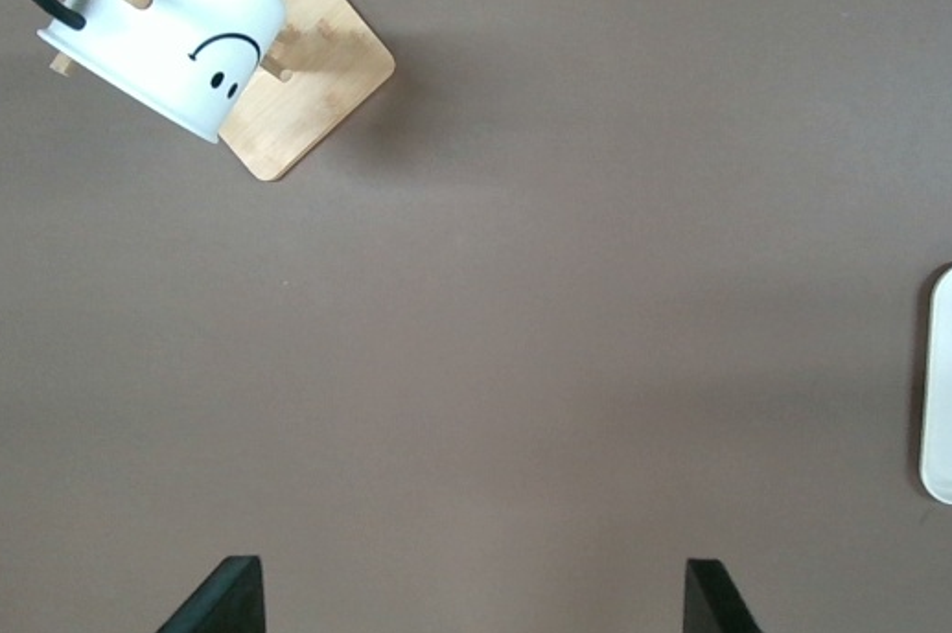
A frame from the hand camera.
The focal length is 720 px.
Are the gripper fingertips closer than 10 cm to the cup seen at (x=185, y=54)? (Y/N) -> N
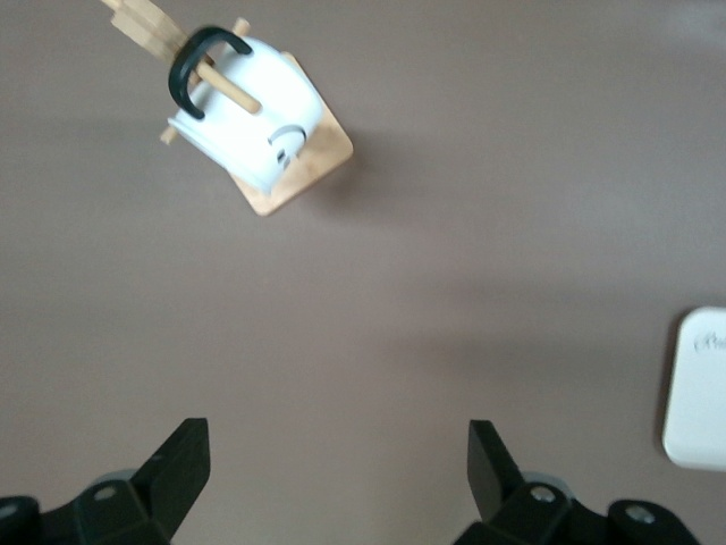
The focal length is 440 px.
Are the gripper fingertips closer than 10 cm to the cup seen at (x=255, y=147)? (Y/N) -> N
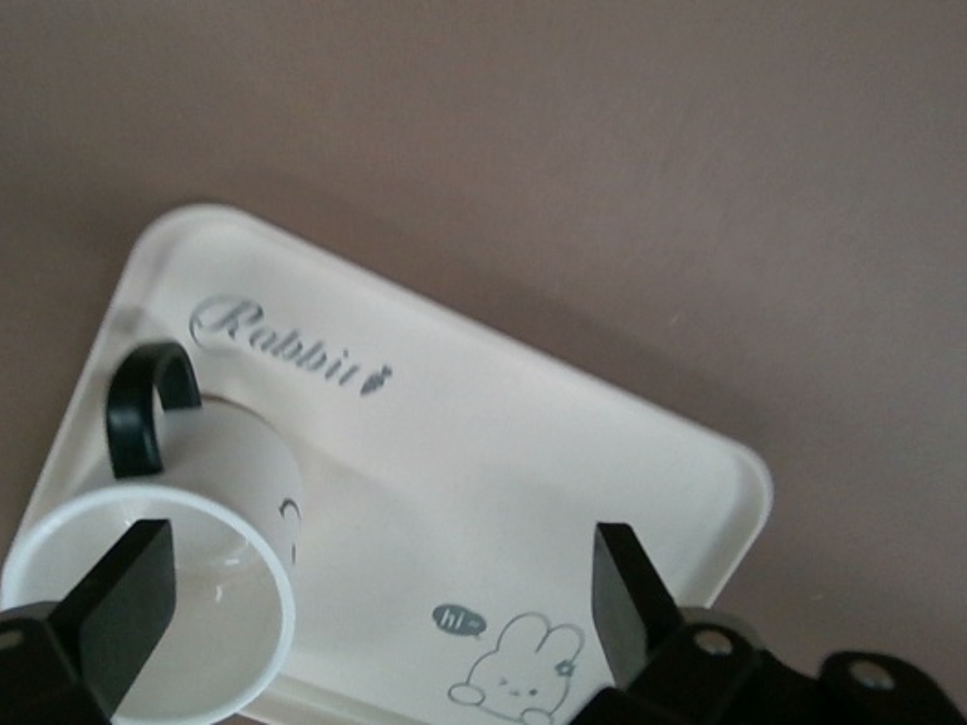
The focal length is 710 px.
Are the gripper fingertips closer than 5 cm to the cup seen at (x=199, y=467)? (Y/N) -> N
